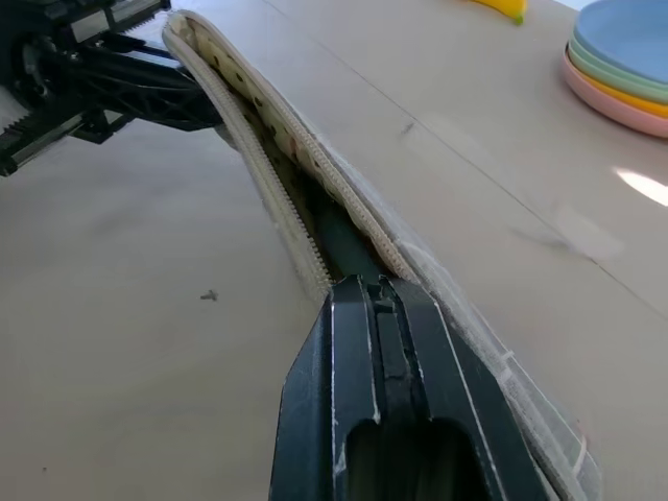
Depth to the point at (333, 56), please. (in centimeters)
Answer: 41.8
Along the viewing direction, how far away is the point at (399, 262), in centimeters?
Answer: 9.3
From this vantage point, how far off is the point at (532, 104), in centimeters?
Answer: 38.1
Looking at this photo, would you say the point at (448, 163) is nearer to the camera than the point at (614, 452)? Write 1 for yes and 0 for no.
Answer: 0
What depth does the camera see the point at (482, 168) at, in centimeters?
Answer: 31.3
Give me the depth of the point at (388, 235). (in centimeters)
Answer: 9.7
